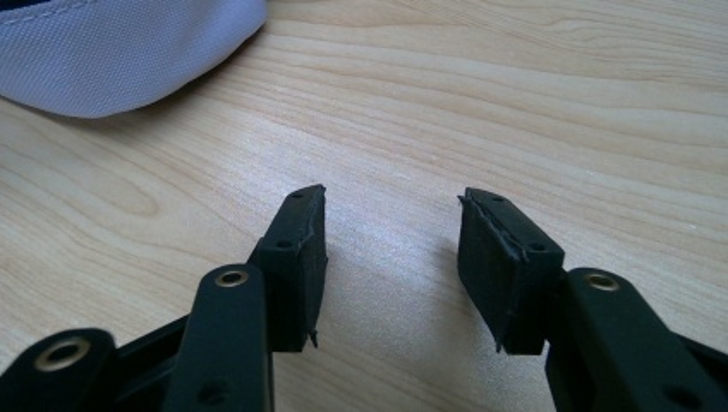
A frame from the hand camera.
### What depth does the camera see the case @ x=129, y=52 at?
0.11 metres

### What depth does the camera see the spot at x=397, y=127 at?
0.13 metres

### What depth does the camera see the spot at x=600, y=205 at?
0.12 metres

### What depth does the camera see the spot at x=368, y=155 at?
0.13 metres

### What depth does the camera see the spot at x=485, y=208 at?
0.08 metres

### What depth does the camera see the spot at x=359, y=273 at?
0.11 metres

